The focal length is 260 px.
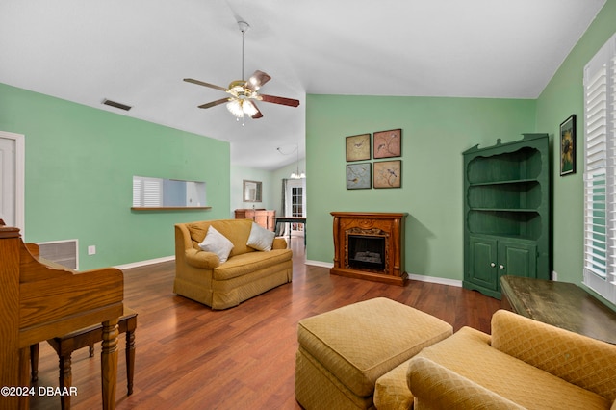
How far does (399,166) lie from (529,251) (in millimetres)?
1789

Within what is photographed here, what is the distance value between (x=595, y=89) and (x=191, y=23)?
3.37m

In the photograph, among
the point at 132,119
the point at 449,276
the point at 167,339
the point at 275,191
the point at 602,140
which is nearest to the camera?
the point at 602,140

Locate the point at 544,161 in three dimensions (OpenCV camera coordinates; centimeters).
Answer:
(228, -42, 255)

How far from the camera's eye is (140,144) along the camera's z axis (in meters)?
4.44

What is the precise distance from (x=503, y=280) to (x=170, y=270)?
167 inches

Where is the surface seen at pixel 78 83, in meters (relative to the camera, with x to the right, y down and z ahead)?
(-2.87, -1.52, 3.31)

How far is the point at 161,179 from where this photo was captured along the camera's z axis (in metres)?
4.82

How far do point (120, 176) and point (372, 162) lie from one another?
3.97m

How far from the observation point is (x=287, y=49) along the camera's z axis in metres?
3.10

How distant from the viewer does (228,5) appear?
2508 millimetres

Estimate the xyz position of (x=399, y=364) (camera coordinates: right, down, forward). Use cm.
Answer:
(39, 68, 113)

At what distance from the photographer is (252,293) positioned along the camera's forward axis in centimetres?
292

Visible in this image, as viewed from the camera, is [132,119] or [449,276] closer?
[449,276]

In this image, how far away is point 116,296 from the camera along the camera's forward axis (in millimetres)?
1110

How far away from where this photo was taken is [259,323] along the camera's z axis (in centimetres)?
234

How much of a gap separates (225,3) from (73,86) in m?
2.40

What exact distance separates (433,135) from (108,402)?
4009 mm

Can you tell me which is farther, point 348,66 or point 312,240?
point 312,240

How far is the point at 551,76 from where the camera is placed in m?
2.59

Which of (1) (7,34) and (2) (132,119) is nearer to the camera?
(1) (7,34)

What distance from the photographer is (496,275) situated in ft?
9.57

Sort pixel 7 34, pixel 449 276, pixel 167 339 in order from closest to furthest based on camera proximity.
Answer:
pixel 167 339 < pixel 7 34 < pixel 449 276
